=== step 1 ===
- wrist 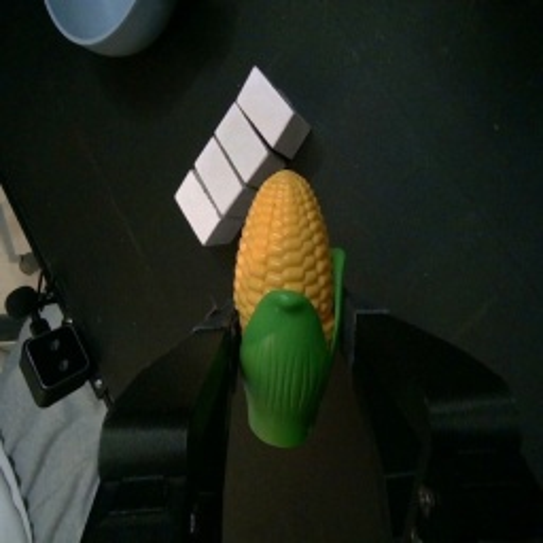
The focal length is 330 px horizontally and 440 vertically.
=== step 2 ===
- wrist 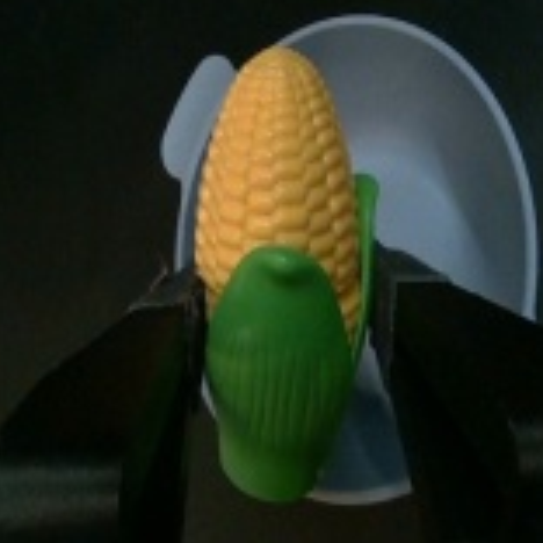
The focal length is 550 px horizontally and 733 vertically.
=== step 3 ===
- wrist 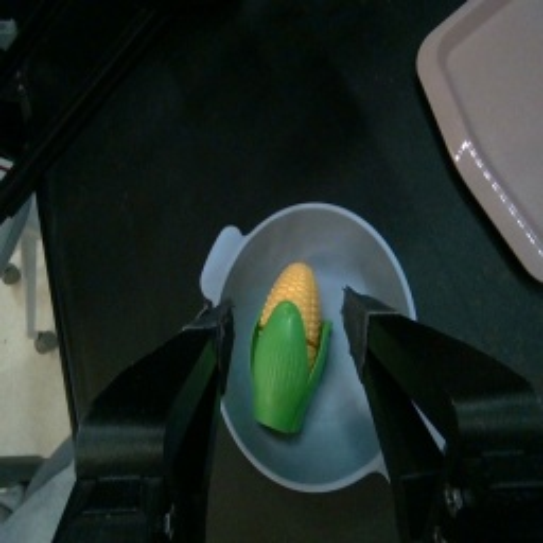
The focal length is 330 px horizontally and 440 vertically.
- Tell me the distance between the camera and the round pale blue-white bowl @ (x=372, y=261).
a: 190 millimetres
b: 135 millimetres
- a
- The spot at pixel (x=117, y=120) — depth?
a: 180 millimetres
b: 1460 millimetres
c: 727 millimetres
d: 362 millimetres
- d
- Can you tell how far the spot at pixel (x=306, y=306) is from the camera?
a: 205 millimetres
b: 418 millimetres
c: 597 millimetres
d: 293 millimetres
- a
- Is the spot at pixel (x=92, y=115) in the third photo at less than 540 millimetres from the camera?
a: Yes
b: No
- a
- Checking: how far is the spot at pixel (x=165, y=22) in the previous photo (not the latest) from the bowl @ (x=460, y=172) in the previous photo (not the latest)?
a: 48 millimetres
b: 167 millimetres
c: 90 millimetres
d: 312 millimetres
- b
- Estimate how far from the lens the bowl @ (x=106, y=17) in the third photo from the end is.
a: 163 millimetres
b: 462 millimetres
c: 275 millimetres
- c
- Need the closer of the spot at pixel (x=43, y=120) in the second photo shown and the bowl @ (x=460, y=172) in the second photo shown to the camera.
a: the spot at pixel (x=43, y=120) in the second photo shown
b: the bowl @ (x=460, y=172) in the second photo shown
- b
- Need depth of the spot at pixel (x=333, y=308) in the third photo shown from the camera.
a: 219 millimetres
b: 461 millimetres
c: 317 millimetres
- a
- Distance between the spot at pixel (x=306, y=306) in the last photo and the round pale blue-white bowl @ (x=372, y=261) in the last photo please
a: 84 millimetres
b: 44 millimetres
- b
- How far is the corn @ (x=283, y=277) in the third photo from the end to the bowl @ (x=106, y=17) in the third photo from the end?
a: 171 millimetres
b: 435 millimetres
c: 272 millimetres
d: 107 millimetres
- c
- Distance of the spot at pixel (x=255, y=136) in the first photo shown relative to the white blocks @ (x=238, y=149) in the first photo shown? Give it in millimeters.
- 13 millimetres
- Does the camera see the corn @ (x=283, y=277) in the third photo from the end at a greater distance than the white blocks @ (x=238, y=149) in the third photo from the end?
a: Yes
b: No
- b
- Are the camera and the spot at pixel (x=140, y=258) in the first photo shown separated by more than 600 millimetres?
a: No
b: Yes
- a
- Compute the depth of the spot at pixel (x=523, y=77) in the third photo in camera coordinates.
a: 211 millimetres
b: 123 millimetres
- a
